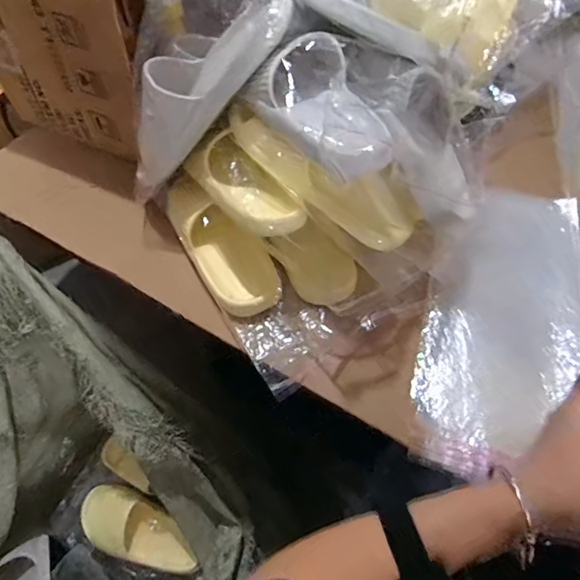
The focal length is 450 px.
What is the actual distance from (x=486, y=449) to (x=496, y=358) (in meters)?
0.103

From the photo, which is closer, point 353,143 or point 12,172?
point 353,143

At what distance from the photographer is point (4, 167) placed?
2.274ft

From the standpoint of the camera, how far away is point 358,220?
51.4 centimetres

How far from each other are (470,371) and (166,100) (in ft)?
1.512

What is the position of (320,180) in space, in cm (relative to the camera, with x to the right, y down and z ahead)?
(3.4, -12.3, 50.8)

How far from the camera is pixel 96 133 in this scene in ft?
2.266

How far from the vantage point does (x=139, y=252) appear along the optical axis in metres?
0.615

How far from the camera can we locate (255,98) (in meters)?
0.497

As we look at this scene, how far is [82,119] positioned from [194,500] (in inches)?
25.15

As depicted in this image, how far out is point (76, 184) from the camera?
690 millimetres

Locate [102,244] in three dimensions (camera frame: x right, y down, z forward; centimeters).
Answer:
(-25.8, -6.3, 62.6)

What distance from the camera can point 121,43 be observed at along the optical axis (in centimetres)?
53.1

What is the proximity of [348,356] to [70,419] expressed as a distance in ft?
2.258

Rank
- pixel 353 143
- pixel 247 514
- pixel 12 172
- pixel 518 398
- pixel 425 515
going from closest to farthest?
pixel 425 515
pixel 353 143
pixel 518 398
pixel 12 172
pixel 247 514

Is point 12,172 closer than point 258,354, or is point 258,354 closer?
point 258,354

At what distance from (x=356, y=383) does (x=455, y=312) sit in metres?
0.143

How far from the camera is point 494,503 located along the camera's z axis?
0.301 meters

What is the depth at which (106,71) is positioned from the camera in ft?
1.914

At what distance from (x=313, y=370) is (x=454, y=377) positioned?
15.5 centimetres

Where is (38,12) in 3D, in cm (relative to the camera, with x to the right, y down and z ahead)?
(-31.6, -34.8, 56.7)

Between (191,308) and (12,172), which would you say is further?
(12,172)

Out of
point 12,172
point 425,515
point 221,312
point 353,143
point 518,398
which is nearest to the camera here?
point 425,515
